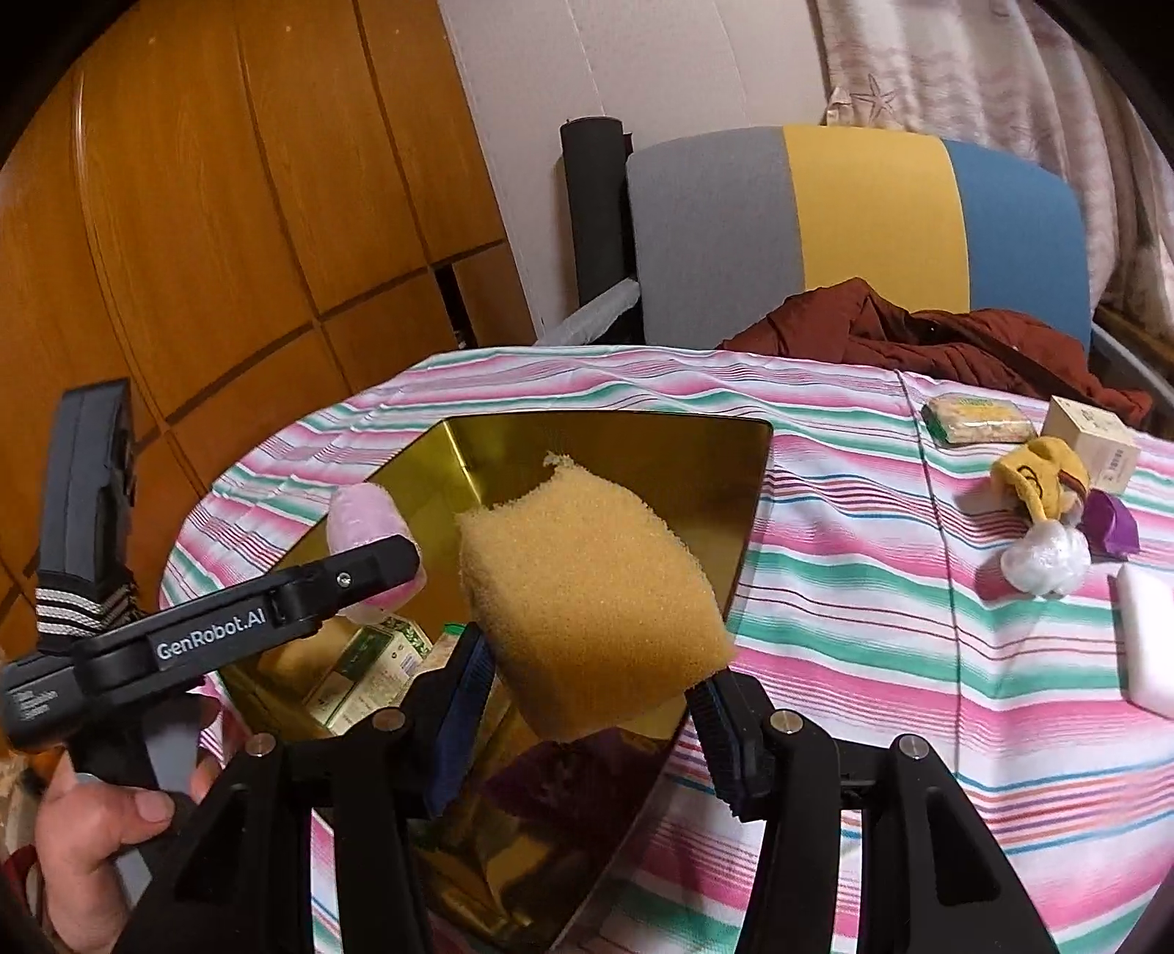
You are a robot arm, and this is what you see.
How far is the large yellow sponge @ x=596, y=610 from where the picture was taken? Measure in m. A rough figure will do. Tell me briefly. -> 0.09 metres.
What's the actual width across the large yellow sponge @ x=596, y=610? Measure in m. A rough figure will do. Tell me briefly. -> roughly 0.05 metres
